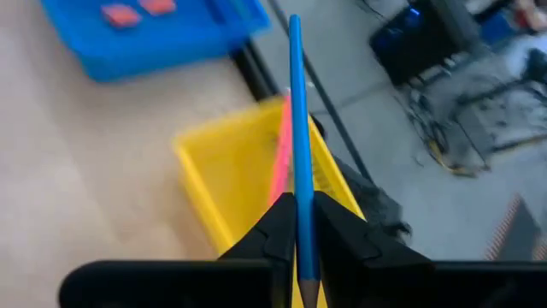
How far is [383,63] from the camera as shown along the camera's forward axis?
6.977 feet

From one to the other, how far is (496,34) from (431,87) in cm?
79.2

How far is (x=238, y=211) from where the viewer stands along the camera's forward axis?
23.1 cm

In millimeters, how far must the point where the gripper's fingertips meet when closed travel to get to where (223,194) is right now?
131

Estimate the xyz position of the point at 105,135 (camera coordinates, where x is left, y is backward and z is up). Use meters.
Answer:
(0.121, -0.196, 0.014)

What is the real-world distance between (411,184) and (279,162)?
1.893 meters

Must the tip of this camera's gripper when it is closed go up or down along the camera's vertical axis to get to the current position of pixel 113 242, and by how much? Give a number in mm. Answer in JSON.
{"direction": "down", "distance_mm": 38}

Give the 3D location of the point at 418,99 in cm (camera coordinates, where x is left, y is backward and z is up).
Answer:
(-118.2, -226.7, 46.3)

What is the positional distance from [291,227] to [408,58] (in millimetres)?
2244

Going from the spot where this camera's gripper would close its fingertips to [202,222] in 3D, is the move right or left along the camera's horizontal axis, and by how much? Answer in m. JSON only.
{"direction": "left", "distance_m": 0.067}

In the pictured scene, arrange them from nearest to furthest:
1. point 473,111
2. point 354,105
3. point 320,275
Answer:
point 320,275 → point 354,105 → point 473,111

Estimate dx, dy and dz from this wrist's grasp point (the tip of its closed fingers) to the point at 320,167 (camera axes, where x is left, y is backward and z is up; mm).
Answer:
(-28, -128, 9)

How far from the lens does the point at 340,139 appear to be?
5.289ft

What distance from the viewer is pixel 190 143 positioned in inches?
6.80

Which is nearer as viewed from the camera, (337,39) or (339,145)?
(339,145)

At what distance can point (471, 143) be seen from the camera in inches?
94.54

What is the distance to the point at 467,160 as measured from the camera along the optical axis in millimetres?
2421

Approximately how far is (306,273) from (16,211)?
176 millimetres

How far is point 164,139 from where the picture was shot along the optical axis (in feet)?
0.715

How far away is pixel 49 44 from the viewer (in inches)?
7.67

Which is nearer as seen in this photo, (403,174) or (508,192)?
(403,174)

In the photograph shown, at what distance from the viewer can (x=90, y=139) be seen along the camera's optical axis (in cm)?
19.0

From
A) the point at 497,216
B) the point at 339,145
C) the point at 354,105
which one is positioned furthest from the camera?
the point at 497,216

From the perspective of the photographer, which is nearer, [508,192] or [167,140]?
[167,140]

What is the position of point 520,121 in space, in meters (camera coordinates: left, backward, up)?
(-2.695, -3.012, 0.374)

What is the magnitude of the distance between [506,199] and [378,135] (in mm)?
1760

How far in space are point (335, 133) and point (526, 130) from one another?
2.829 meters
